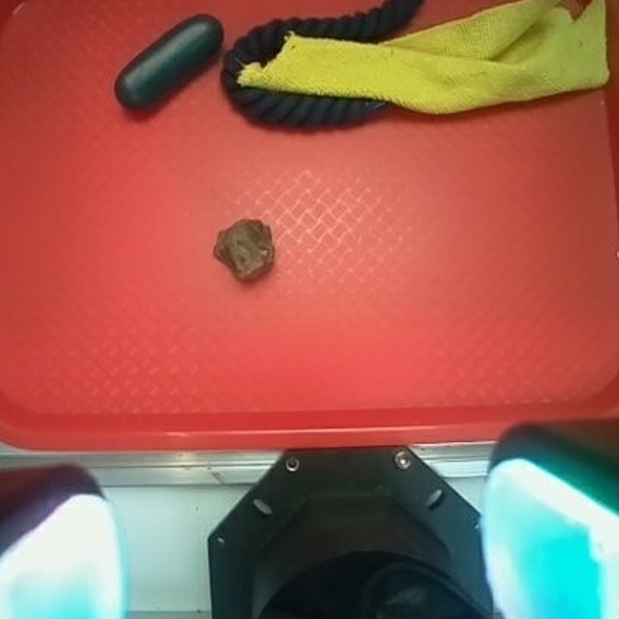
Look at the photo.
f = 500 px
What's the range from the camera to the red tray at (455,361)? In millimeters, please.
287 mm.
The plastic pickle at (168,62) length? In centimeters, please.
Best guess, 7.4 cm.
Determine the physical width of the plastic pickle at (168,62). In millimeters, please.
Around 27 mm, I'd say.
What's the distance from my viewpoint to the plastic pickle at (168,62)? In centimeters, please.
Maybe 27.8 cm.
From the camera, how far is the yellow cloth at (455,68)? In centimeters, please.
Roughly 27.6 cm.
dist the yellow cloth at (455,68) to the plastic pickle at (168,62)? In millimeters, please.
About 163 mm, straight-line.
